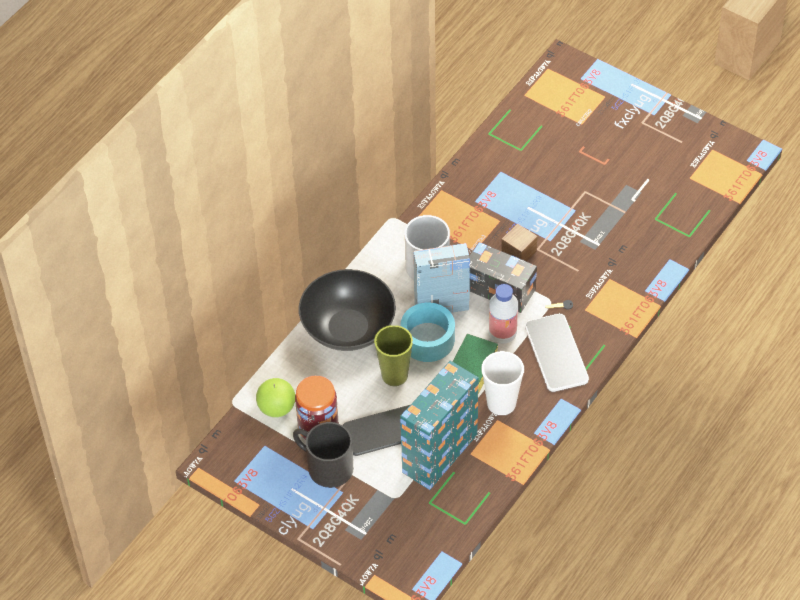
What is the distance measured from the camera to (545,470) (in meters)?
4.682

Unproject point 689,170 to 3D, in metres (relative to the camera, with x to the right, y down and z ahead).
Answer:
(0.557, -0.249, 4.231)

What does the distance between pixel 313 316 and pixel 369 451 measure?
302 mm

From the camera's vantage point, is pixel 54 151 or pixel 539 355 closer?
pixel 539 355

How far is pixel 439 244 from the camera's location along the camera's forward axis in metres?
4.101

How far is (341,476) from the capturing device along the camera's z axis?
12.476 ft

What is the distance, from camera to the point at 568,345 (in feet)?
13.066

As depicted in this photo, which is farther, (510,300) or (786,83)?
(786,83)

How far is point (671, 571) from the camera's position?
4.532m

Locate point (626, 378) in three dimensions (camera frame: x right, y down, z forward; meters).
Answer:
(0.496, 0.172, 4.818)

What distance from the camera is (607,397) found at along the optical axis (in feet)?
15.713

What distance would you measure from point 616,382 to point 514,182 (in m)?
0.761

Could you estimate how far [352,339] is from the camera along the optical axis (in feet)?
13.136

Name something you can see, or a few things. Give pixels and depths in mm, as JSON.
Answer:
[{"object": "cup", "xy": [502, 381], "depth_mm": 3911}, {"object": "box", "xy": [443, 277], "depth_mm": 3948}]

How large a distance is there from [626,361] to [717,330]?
8.76 inches

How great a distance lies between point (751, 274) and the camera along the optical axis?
196.06 inches

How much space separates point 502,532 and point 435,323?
2.417 ft

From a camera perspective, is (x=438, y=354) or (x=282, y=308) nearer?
(x=438, y=354)
